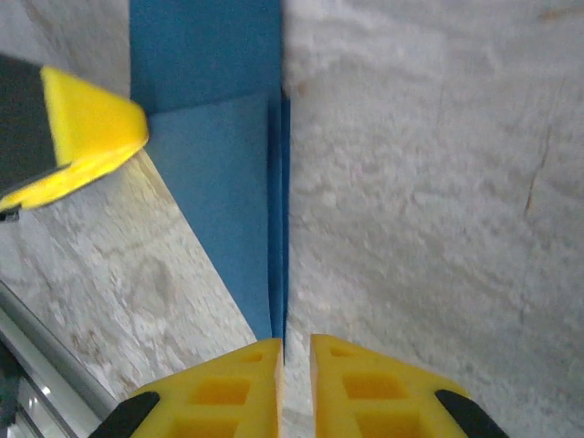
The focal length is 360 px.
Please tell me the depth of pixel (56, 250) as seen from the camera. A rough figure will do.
Around 23 cm.
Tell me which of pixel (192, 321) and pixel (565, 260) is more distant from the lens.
Looks like pixel (192, 321).
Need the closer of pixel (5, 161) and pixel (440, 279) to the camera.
The nearer one is pixel (440, 279).
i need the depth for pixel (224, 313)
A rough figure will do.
It's roughly 14 cm from the lens.
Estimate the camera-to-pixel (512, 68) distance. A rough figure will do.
Its depth is about 8 cm.
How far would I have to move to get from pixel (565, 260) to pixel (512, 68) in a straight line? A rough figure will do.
That's roughly 5 cm.
